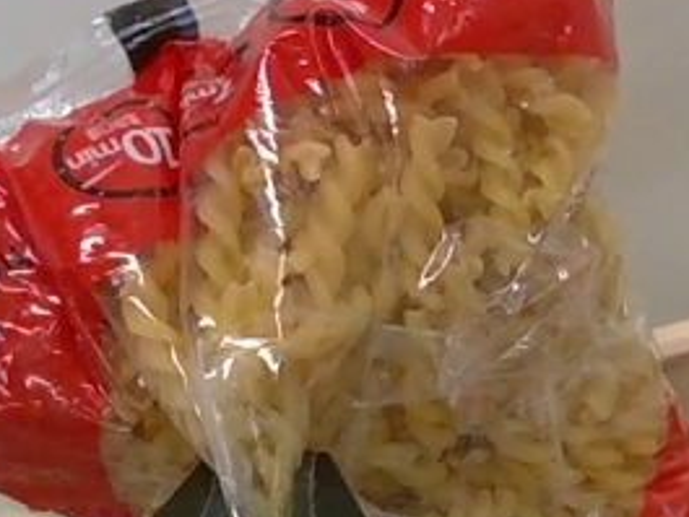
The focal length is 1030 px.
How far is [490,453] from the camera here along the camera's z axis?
0.506 feet

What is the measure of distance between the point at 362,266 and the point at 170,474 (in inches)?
1.54

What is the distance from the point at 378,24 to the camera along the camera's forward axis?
149mm

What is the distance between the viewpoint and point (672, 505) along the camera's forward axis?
172 mm

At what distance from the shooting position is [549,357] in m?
0.157

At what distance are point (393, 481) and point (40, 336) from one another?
54 millimetres

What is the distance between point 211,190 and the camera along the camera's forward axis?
13.6 cm

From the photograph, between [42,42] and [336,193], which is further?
[42,42]

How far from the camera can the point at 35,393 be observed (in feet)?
0.453

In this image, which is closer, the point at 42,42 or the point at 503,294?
the point at 503,294

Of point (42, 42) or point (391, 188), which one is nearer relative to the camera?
point (391, 188)

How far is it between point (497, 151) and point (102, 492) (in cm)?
7.6

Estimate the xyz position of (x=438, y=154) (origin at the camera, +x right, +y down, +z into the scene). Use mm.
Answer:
(13, -14, 148)

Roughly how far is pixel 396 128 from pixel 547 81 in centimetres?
2.6

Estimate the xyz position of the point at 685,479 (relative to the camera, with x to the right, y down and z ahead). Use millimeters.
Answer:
(58, 38, 174)

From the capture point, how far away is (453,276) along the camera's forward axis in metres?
0.146

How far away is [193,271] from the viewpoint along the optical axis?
5.26 inches
